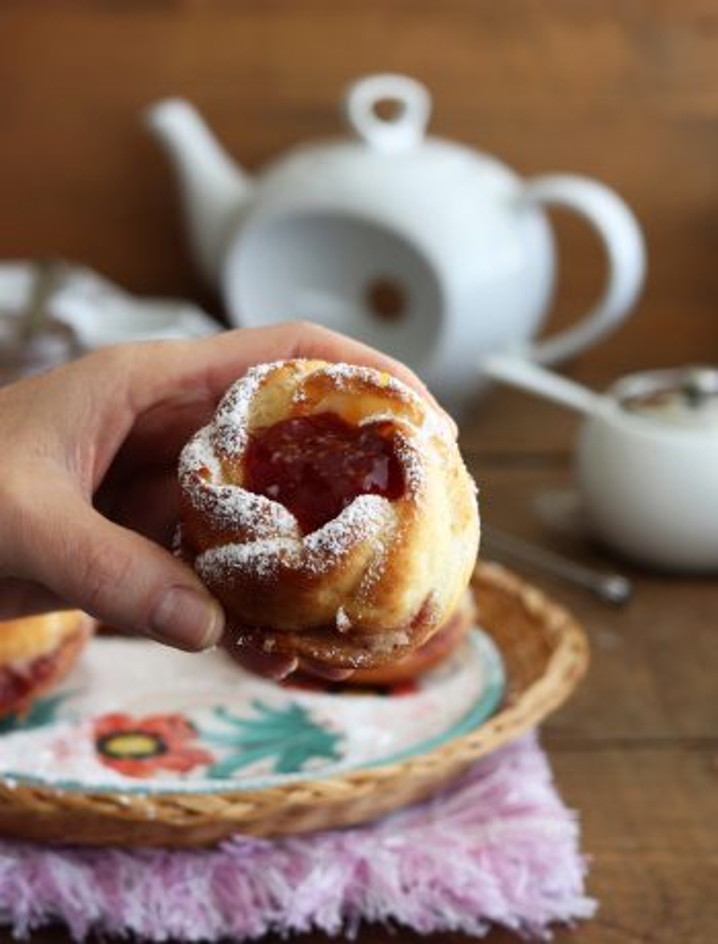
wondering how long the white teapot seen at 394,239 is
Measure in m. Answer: 0.222 meters.
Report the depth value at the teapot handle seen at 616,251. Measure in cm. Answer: 108.1 centimeters.
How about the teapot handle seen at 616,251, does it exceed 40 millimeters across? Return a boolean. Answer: True
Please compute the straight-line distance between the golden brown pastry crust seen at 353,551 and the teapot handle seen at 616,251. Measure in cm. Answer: 51.8 centimeters.
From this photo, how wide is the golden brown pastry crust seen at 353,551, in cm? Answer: 7.5 centimeters.
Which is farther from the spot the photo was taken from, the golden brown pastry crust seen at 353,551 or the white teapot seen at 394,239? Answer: The white teapot.
